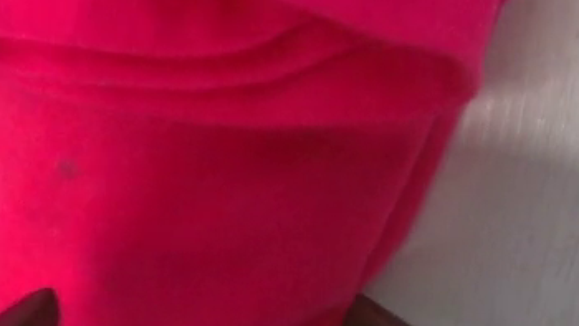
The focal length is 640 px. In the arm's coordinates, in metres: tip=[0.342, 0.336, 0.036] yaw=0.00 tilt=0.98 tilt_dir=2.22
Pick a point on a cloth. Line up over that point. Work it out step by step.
Cloth: at (205, 42)
Spot straight below the gripper: (193, 295)
Error right in the image ≈ 0.025 m
Error up in the image ≈ 0.054 m
Image right, in the arm's axes = (cos(yaw), sin(yaw)) = (cos(0.00), sin(0.00)) = (1.000, 0.000)
Image up, in the arm's axes = (-sin(yaw), cos(yaw)) = (0.000, 1.000)
Move = error right × image right + error up × image up = 0.025 × (1.000, 0.000) + 0.054 × (0.000, 1.000) = (0.025, 0.054) m
Target = tip + move = (0.342, 0.336) + (0.025, 0.054) = (0.367, 0.390) m
Length of the move = √(0.025² + 0.054²) = 0.060 m
Lined up before the move (within 0.02 m)? 0.060 ≥ 0.02, so no
